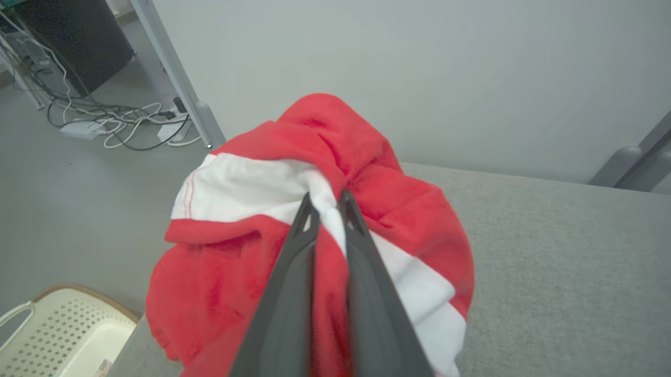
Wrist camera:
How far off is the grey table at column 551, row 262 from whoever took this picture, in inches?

8.0 inches.

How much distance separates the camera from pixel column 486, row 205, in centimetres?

Around 25.3 centimetres.

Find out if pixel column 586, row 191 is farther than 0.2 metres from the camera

yes

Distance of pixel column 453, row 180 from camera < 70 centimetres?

yes

